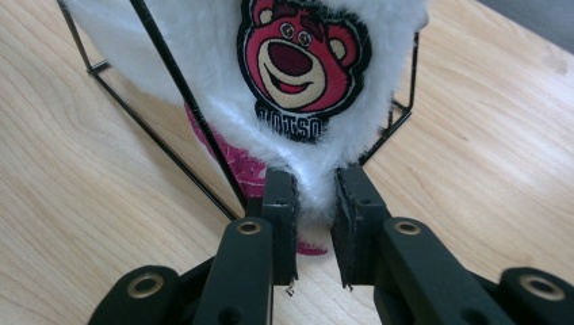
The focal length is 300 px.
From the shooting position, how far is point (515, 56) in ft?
0.94

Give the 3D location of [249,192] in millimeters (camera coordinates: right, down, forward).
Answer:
(-14, 11, 109)

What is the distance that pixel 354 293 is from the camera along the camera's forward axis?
171mm

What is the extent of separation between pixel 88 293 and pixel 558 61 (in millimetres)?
434

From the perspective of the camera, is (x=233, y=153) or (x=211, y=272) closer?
(x=211, y=272)

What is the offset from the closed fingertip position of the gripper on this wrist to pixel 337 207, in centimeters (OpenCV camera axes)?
(0.7, 0.7, -2.3)

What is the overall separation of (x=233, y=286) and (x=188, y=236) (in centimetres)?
13.5

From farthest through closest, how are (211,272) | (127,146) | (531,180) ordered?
(531,180), (127,146), (211,272)

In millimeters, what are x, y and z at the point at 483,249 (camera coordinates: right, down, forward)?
(130, 58, 193)

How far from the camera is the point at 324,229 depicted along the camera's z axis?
0.309ft

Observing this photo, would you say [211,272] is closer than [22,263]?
Yes

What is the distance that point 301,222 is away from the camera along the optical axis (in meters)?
0.09

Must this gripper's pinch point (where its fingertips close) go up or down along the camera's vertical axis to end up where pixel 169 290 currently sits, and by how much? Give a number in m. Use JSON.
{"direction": "down", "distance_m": 0.016}

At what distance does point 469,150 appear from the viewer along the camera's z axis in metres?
0.23

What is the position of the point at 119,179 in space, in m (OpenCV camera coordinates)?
(-0.105, 0.011, 0.185)

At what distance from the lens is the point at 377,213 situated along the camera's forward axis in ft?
0.25

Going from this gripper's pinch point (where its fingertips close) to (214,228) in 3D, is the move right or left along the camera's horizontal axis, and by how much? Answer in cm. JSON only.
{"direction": "left", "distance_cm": 5.2}

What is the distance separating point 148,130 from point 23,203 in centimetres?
8.1

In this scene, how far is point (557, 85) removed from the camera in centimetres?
27.4

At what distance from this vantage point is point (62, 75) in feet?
0.70

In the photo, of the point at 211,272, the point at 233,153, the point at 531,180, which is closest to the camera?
the point at 211,272

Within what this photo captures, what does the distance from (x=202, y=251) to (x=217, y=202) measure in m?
0.03

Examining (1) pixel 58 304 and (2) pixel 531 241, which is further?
(2) pixel 531 241

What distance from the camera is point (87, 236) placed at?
0.552 ft

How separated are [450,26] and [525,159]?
0.15 meters

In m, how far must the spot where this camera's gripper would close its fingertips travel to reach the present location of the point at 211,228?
0.09

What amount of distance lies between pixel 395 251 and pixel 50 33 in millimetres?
293
